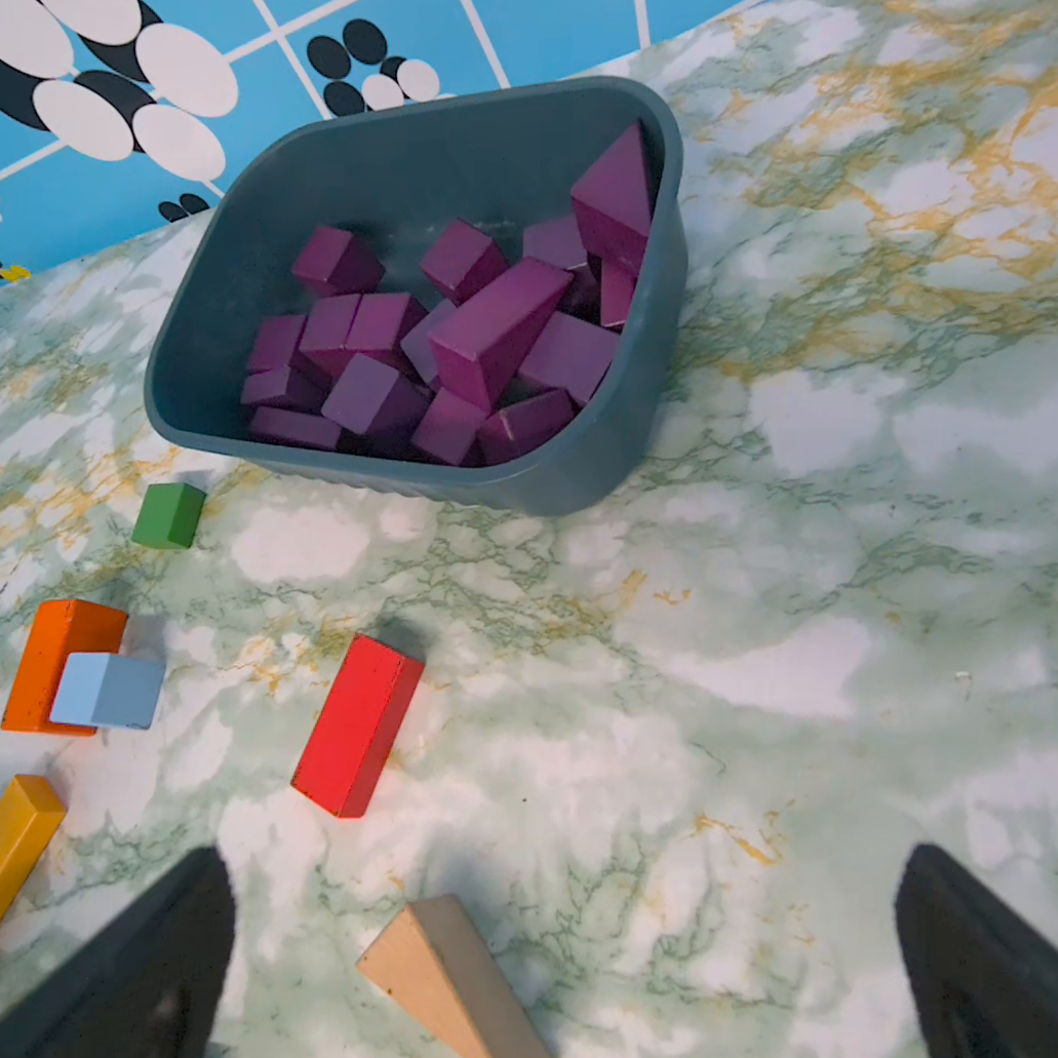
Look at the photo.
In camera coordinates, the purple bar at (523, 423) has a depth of 25.6 cm.
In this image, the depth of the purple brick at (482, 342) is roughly 26.2 cm.
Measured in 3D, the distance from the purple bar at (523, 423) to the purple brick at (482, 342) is 3.4 cm.
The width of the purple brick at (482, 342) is 3.1 cm.
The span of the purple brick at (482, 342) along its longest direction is 6.2 cm.
